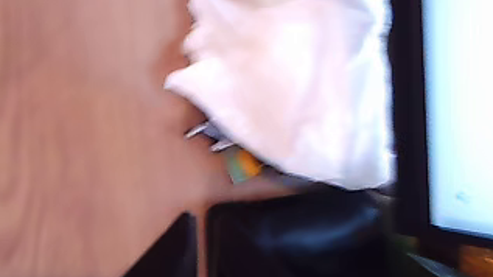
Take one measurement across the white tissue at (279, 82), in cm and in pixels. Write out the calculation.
Physical size ≈ 8.7 cm
Endpoints: (277, 167), (282, 6)
Apparent size = sqrt((282 - 277)^2 + (167 - 6)^2) = 161 px
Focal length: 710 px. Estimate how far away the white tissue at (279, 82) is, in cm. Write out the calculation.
Distance = focal length * physical size / apparent size = 710 * 8.7 / 161 = 38.4 cm
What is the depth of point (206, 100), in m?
0.370
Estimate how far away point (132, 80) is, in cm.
36.6
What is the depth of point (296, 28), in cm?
37.6
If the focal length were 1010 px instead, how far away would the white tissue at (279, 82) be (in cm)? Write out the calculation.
Distance = focal length * physical size / apparent size = 1010 * 8.7 / 161 = 54.6 cm
